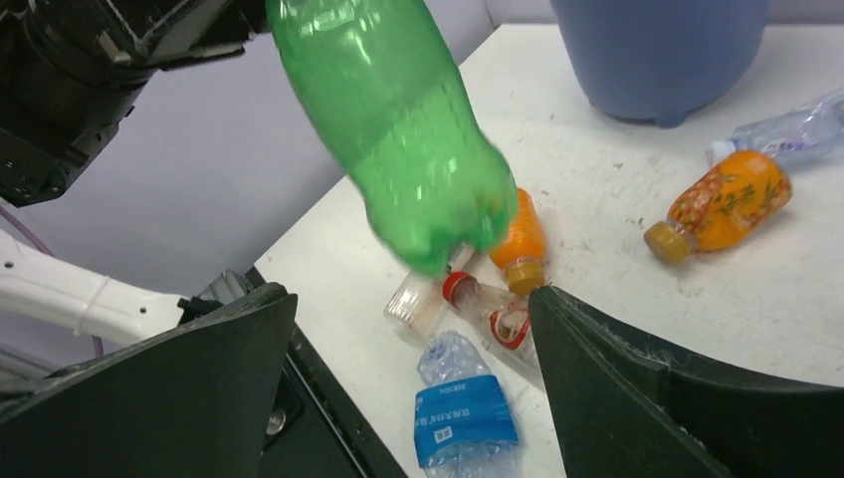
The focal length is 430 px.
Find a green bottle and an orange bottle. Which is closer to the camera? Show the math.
Green bottle: at (397, 119), depth ≈ 15.0 cm
Orange bottle: at (721, 203), depth ≈ 37.3 cm
Depths: 15.0 < 37.3
Closer to the camera: green bottle
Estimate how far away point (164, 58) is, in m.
0.171
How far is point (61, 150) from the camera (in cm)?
24.6
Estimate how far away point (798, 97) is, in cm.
46.6
